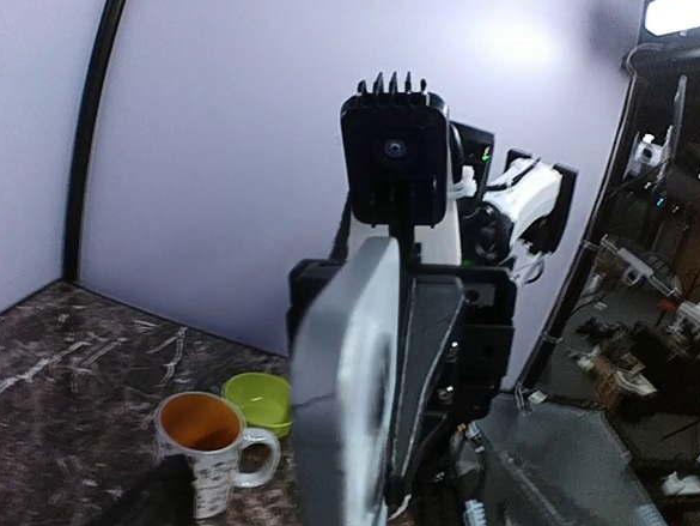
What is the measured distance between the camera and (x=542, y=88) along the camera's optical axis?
2.116 ft

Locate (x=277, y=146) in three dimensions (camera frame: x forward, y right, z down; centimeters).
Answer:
(69.2, -12.7, -20.3)

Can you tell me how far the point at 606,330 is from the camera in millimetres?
3469

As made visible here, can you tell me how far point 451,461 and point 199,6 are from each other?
0.883 metres

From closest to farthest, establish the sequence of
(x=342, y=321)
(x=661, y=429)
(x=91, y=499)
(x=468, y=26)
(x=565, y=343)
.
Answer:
(x=342, y=321), (x=91, y=499), (x=468, y=26), (x=661, y=429), (x=565, y=343)

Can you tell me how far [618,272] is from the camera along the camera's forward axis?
2.368 ft

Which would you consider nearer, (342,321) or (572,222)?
(342,321)

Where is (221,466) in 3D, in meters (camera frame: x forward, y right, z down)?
(0.339, -0.118, 0.191)

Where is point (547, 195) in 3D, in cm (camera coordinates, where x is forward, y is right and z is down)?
(42.5, 22.4, -7.5)

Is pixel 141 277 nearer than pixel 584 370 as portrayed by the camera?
Yes

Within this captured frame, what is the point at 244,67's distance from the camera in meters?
0.652

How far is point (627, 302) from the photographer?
420.9 centimetres

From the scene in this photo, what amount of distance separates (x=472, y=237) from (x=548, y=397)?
2.437 feet

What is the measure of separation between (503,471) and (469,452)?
1.925ft

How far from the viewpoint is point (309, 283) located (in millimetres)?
176

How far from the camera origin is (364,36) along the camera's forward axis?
632 mm

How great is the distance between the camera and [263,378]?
0.572 m

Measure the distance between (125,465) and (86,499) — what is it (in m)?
0.069

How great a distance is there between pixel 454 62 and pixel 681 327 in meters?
4.240

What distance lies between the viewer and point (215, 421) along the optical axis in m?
0.398

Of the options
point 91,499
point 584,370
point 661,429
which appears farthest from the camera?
point 584,370

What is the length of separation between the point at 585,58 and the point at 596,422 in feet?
2.547

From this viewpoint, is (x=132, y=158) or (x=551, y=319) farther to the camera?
(x=551, y=319)
